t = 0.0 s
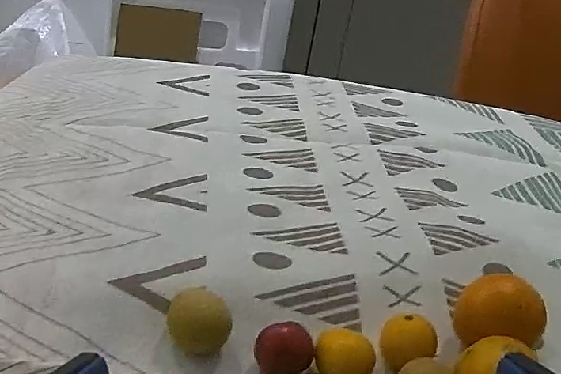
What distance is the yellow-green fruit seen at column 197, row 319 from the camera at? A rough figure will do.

23 cm

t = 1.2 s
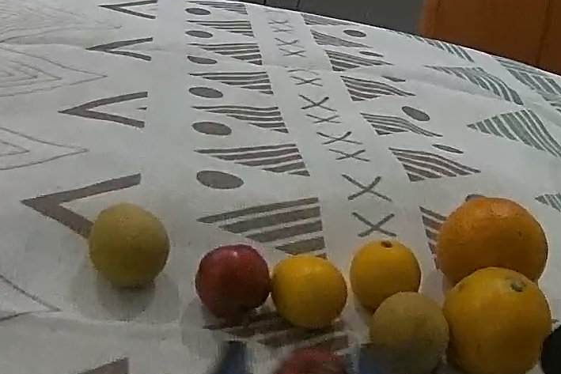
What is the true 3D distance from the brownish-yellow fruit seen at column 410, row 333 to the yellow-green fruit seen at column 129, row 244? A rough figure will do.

9 cm

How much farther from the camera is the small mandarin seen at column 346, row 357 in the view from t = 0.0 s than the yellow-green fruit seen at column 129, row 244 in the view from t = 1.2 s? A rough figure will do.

5 cm

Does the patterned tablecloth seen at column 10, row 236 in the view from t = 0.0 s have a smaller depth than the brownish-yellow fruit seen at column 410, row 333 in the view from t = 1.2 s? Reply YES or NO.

NO

